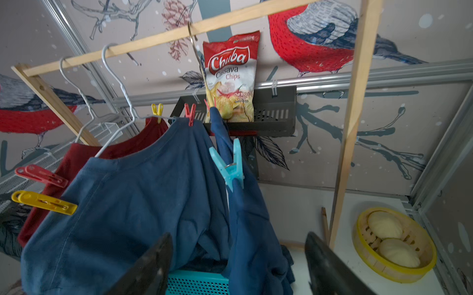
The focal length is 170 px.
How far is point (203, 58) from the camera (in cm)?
56.6
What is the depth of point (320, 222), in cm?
57.6
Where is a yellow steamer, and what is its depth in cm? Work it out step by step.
Location: (394, 240)
Opposite edges: (373, 269), (413, 220)
Apparent span = sqrt((413 - 373)**2 + (269 - 220)**2) = 63 px
True span ~ 17.4 cm
Depth = focal length * true span / apparent span = 170 * 17.4 / 63 = 47.0 cm
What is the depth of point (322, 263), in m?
0.073
